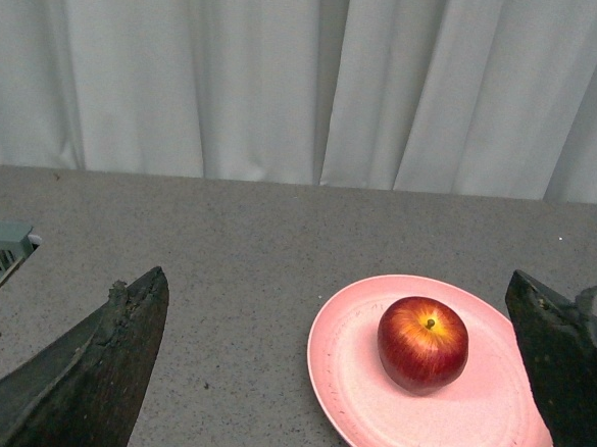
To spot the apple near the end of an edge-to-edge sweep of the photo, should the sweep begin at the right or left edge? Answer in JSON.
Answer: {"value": "left"}
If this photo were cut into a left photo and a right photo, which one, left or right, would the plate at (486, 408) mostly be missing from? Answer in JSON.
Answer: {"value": "left"}
